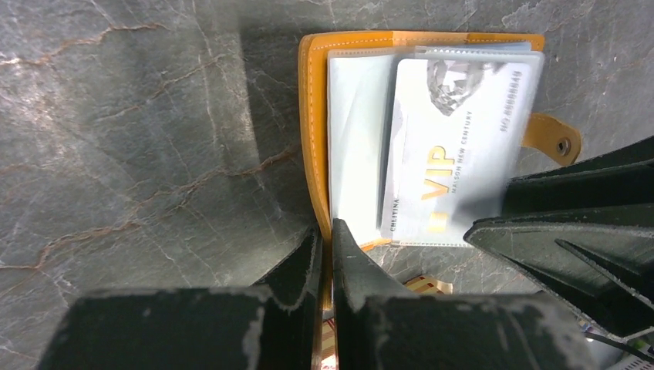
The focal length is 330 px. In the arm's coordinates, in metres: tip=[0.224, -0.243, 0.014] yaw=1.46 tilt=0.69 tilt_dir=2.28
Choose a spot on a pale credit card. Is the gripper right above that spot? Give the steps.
Pale credit card: pixel (462, 104)
Where the gripper would land: (320, 221)
Gap right in the image ≈ 0.049 m
Gap up in the image ≈ 0.054 m
Image right, in the arm's axes = (cos(yaw), sin(yaw)) = (cos(1.46), sin(1.46)) = (0.111, 0.994)
Image up, in the arm's axes = (-sin(yaw), cos(yaw)) = (-0.994, 0.111)
Move = gap right × image right + gap up × image up = 0.049 × (0.111, 0.994) + 0.054 × (-0.994, 0.111) = (-0.048, 0.055) m
Goal = tip + move = (0.224, -0.243) + (-0.048, 0.055) = (0.176, -0.188) m
Length of the move = √((-0.048)² + 0.055²) = 0.073 m
Lined up (within 0.02 m)? 0.073 ≥ 0.02, so no
